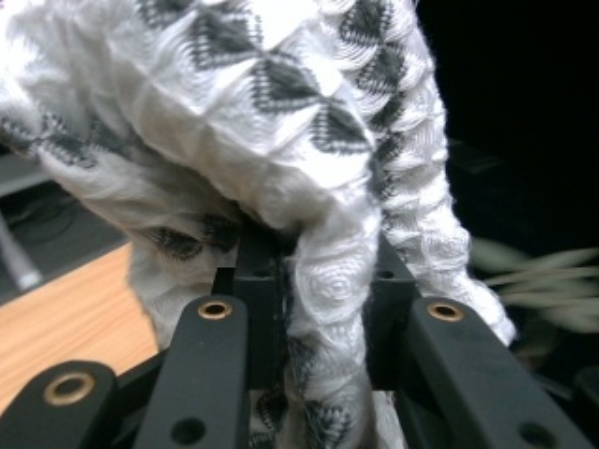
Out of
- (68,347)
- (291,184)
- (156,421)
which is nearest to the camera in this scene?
(156,421)

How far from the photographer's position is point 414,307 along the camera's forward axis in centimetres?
7.4

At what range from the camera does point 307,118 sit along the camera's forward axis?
0.069 meters

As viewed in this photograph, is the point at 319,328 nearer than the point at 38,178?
Yes

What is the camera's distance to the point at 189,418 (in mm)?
49

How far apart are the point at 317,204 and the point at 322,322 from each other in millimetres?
22

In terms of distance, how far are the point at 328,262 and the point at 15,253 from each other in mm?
1822

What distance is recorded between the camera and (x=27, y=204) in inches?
70.82

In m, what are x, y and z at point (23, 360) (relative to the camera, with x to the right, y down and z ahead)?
(-0.254, 0.125, 0.352)

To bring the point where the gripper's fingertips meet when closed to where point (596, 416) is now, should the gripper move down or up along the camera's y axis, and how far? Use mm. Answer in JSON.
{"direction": "down", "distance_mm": 18}

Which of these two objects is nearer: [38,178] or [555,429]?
[555,429]

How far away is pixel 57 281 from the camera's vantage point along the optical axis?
17.52 inches

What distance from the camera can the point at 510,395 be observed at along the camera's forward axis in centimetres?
5.5

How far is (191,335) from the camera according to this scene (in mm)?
63

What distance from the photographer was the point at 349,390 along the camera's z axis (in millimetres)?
76

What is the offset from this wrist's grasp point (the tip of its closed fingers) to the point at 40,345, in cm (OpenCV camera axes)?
(-24.8, 10.8, 25.3)

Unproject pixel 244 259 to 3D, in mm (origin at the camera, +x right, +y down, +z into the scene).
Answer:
(-11, 7, 81)

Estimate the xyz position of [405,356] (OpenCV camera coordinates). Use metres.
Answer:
(0.020, 0.025, 0.079)

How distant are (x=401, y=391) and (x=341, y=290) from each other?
2.5cm

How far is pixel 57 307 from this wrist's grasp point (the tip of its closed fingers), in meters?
0.399

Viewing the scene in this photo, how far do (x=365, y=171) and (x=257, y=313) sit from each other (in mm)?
33

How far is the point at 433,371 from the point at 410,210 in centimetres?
5.0

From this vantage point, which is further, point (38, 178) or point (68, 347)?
point (38, 178)

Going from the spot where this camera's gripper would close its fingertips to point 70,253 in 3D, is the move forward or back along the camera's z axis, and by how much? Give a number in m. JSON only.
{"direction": "forward", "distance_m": 1.473}

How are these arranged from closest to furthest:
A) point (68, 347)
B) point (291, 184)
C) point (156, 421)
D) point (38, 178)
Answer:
point (156, 421)
point (291, 184)
point (68, 347)
point (38, 178)

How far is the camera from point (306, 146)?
6.8cm
